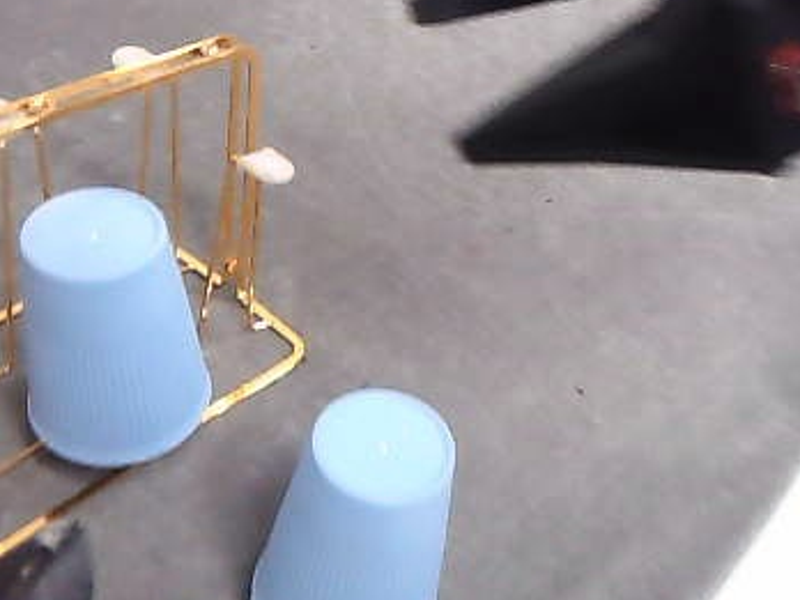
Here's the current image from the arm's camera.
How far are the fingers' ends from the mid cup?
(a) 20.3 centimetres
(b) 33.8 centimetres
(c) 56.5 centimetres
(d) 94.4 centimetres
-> b
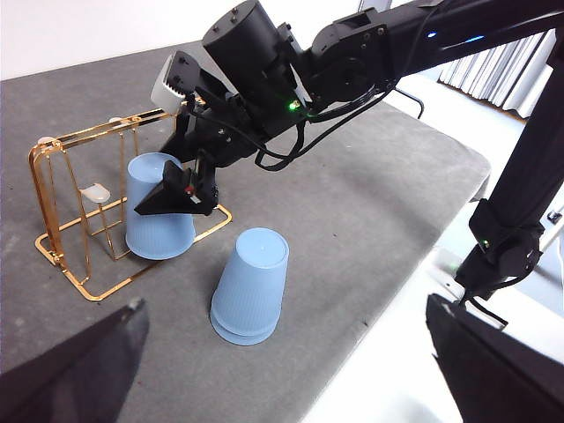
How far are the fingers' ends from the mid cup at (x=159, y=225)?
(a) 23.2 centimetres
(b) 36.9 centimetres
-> b
